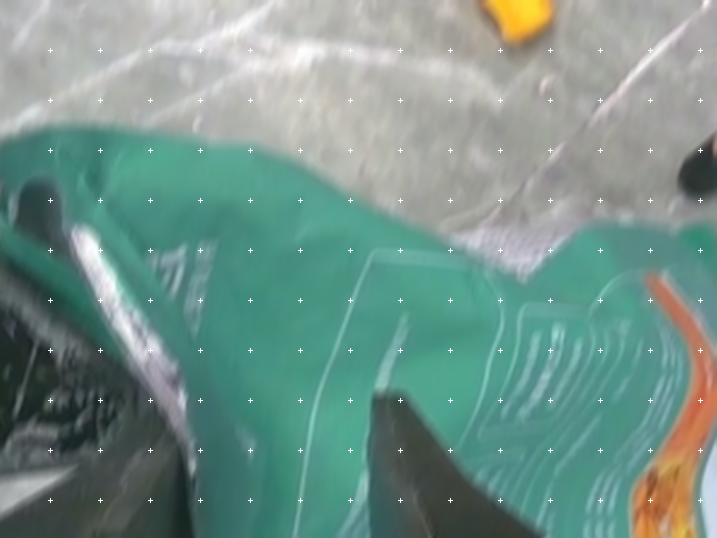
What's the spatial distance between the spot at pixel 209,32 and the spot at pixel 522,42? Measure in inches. 5.6 inches
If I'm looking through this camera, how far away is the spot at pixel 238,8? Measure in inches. 19.1 inches
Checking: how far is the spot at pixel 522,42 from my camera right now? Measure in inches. 18.9 inches
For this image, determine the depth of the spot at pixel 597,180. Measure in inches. 18.8 inches
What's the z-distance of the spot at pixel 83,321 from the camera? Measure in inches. 5.9 inches
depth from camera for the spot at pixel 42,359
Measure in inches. 5.6 inches
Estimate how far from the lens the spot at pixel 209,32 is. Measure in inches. 19.1 inches
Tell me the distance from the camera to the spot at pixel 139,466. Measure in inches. 4.3 inches
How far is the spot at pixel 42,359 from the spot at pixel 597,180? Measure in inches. 14.7 inches
